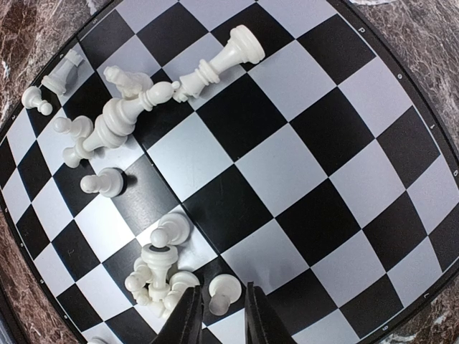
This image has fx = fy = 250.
Operator: Next target the small cream pawn @ column 176, row 225: what gripper-frame move gets the fingertips there? (in m)
Robot: left: 0.022 metres, up: 0.017 metres, forward: 0.028 metres
